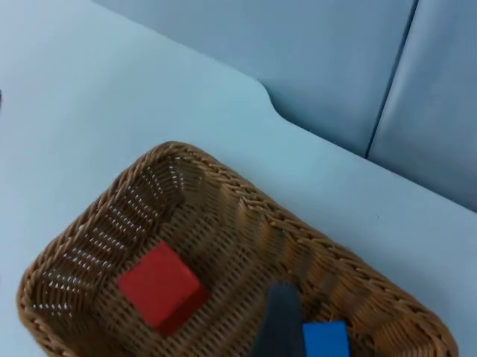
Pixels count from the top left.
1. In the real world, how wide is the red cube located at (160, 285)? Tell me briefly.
Maybe 49 mm.
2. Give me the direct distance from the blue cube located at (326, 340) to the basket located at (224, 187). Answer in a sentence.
That's roughly 145 mm.
